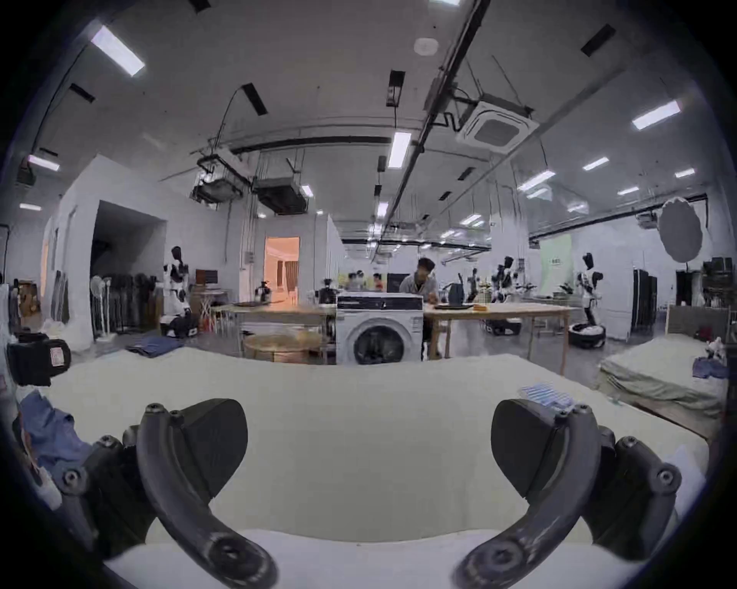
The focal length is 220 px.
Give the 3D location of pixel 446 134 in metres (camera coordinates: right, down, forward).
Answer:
(2.080, -4.300, 4.574)

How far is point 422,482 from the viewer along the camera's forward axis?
0.285 m

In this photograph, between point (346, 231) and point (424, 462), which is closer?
point (424, 462)

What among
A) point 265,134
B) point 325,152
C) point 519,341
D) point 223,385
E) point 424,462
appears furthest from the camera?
point 325,152

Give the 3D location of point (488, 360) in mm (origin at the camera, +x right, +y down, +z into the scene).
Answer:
(564, 310, 903)

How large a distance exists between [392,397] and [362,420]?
152mm

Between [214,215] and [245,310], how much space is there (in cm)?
542.0

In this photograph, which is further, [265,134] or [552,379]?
[265,134]

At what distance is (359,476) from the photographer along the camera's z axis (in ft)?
1.005

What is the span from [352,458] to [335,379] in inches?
15.76

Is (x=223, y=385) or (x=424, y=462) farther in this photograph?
(x=223, y=385)

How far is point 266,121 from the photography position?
3414mm

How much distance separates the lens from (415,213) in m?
8.402

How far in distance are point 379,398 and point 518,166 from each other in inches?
325.39

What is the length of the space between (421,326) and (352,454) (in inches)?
45.00

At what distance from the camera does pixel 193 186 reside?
4.198m

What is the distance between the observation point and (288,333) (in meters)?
1.995

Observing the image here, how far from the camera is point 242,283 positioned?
18.084ft

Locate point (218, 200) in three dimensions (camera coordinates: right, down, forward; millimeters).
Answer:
(-4284, -2686, 4916)

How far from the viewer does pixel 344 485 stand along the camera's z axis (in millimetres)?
283

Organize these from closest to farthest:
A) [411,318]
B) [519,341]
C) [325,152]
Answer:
[411,318] < [519,341] < [325,152]

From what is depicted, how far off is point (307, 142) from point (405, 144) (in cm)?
185.9

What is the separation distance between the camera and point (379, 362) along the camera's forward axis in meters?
1.482
